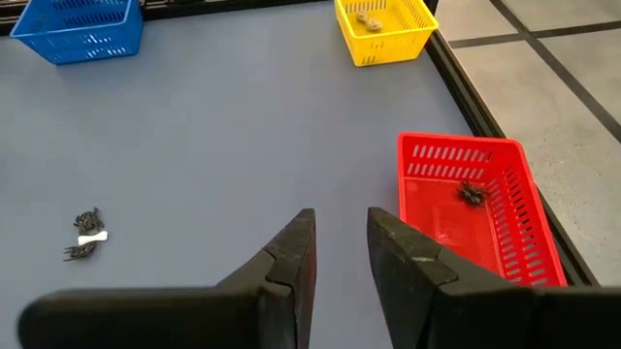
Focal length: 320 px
how much do we shift the wrist sideways to center the fingers on the dark trinket at column 473, row 193
=> Right 15.3 cm
Along the approach vector, what's the offset from the TCP to the dark trinket at column 473, row 193?
=> 19.4 cm
